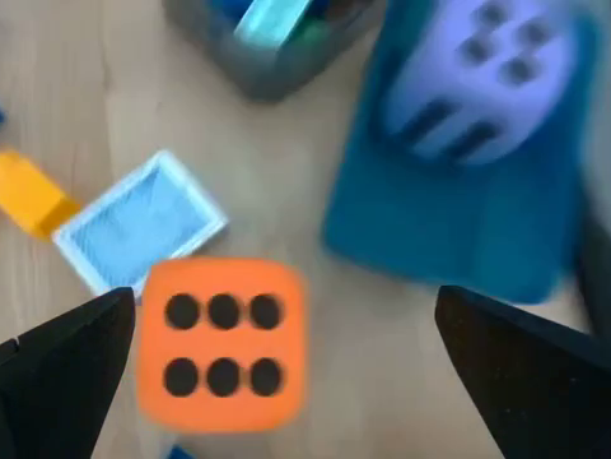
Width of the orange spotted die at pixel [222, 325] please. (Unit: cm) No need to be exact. 8 cm
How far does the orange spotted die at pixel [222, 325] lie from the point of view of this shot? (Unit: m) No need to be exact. 0.19 m
